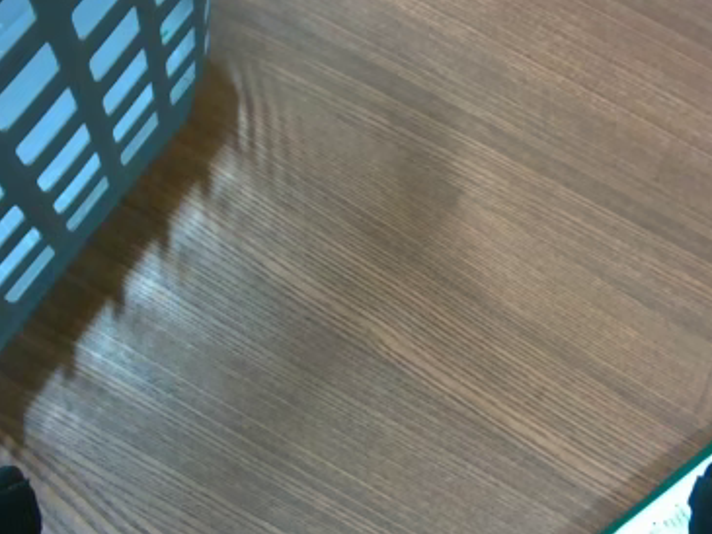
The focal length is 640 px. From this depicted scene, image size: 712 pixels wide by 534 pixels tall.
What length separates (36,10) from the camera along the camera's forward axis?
0.166m

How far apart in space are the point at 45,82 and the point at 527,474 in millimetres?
255

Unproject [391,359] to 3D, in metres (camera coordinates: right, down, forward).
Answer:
(0.017, 0.045, 0.309)

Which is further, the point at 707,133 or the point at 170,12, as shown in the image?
the point at 707,133

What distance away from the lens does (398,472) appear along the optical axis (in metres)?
0.292

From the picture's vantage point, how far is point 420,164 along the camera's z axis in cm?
34.6

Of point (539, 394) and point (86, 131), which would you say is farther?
point (539, 394)

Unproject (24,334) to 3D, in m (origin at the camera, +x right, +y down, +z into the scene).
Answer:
(-0.154, 0.031, 0.296)

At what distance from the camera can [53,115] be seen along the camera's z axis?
20.1 cm

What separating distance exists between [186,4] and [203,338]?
0.482 feet

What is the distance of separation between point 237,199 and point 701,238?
0.256 meters

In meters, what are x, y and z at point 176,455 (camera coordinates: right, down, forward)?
(-0.081, 0.085, 0.285)

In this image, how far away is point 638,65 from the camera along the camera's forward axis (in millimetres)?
384

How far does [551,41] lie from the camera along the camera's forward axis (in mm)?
383

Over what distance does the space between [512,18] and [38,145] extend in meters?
0.291

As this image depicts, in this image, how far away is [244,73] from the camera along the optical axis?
353 mm

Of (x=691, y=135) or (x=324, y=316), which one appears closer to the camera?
(x=324, y=316)

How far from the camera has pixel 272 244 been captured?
322 millimetres

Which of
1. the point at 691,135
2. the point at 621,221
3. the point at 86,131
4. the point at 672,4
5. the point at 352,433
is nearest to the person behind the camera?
the point at 86,131

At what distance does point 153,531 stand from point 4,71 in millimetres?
198

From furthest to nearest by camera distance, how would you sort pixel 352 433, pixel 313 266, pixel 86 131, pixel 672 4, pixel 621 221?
pixel 672 4 → pixel 621 221 → pixel 313 266 → pixel 352 433 → pixel 86 131

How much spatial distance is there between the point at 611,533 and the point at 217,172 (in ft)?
0.862

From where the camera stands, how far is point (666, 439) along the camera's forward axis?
1.015 feet
